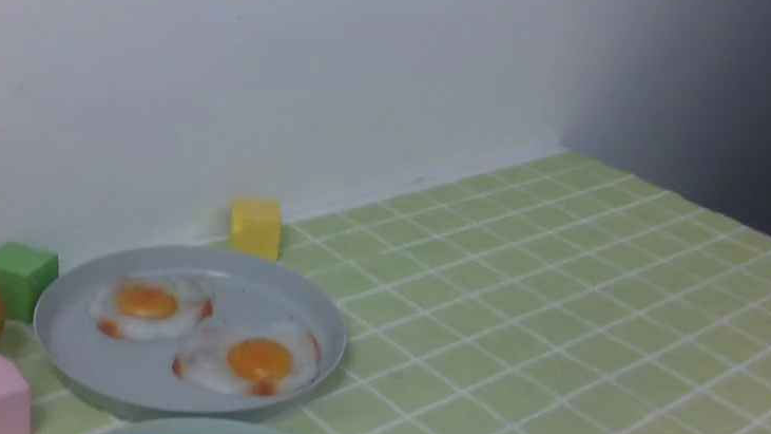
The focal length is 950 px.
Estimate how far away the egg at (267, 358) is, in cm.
57.8
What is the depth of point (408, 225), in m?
0.787
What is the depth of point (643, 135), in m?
1.083
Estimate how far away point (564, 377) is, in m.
0.612
